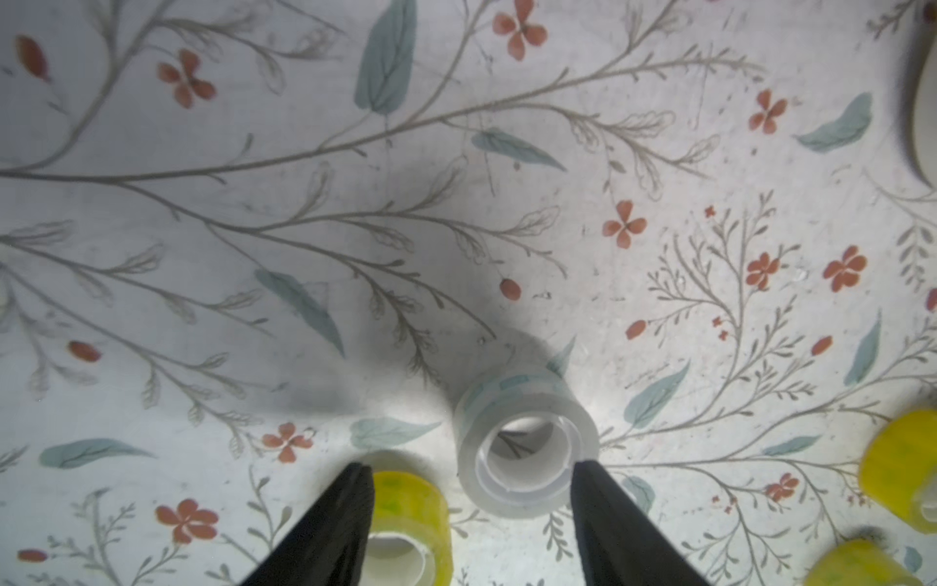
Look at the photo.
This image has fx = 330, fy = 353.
- If the boxed yellow roll @ 857,564 rolls and bumps the colourless roll @ 515,462, does the colourless roll @ 515,462 get pushed right or left as the camera sees it?
= left
- In pixel coordinates where y counts downward from the top row, which of the boxed yellow roll @ 857,564 or the colourless roll @ 515,462 has the larger y value?
= the boxed yellow roll
- If this camera image were flipped horizontally twice, which side of the colourless roll @ 515,462 would the boxed yellow roll @ 857,564 be on: left or right?
= right
